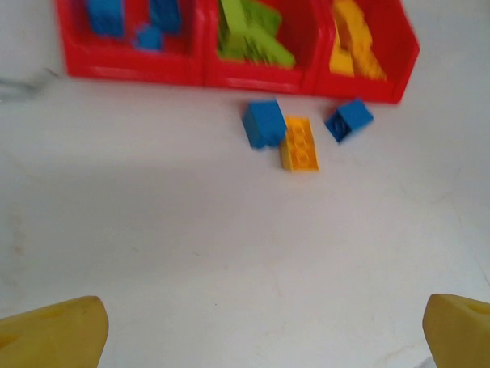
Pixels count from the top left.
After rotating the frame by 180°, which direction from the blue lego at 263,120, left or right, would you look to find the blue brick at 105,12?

Right.

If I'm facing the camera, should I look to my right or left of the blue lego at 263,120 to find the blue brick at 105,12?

Right.

